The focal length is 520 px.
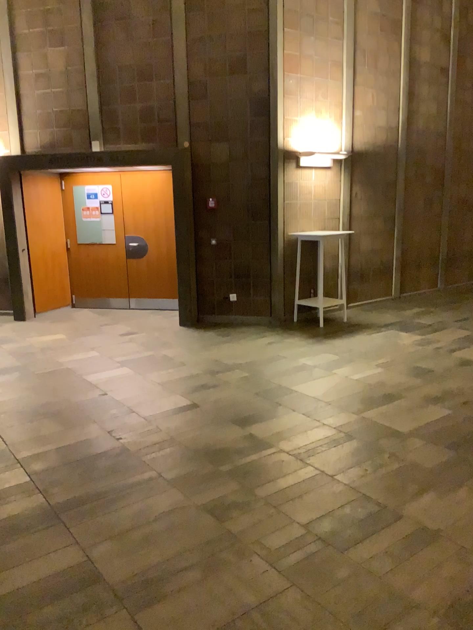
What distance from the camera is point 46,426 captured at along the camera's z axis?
12.2ft

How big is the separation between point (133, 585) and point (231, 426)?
1.65 meters

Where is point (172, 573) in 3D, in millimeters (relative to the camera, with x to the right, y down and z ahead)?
(-267, 1124, 2219)

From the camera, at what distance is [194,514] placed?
2633mm

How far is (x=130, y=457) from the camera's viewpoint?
128 inches

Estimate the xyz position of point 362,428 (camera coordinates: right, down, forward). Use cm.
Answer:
(87, 83, 361)

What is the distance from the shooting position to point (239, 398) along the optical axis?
4.25 m

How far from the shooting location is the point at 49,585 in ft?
7.08

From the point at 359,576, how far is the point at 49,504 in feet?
5.23

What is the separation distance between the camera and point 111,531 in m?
2.50

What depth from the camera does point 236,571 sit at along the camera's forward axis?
7.32 feet

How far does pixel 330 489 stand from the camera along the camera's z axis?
2.84 meters

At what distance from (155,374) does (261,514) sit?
2.45 metres

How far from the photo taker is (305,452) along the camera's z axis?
10.7ft

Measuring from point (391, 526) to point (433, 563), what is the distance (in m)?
0.28

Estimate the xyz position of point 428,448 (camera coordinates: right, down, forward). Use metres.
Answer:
(1.21, 0.88, 3.30)
